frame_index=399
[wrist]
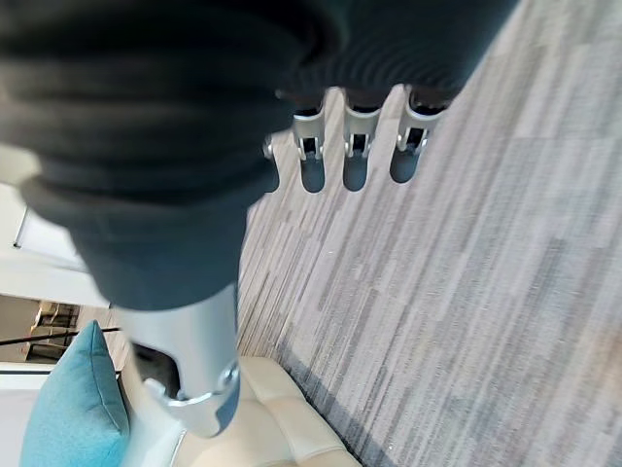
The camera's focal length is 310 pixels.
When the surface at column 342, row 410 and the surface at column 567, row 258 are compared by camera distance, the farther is the surface at column 342, row 410.
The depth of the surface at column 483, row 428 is 59 cm.
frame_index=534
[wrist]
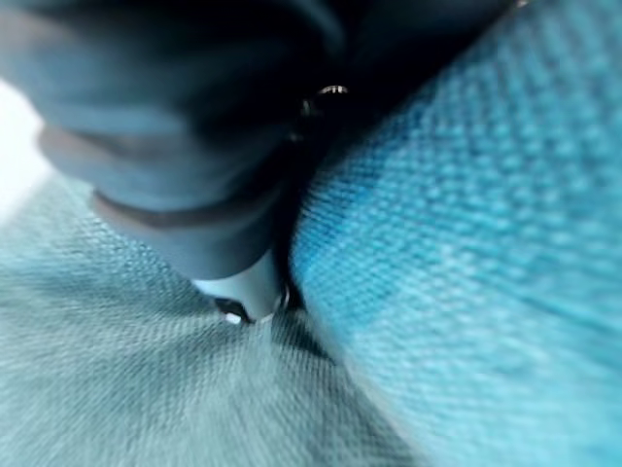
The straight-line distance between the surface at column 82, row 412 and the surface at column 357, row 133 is 11 cm.
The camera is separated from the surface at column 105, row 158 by 6 cm.
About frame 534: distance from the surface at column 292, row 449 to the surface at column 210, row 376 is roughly 3 cm
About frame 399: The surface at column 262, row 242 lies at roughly 144 cm from the camera.
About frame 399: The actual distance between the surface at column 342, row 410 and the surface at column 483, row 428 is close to 37 cm.
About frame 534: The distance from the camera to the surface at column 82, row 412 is 9 cm.
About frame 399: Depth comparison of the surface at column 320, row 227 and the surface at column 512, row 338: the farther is the surface at column 320, row 227.
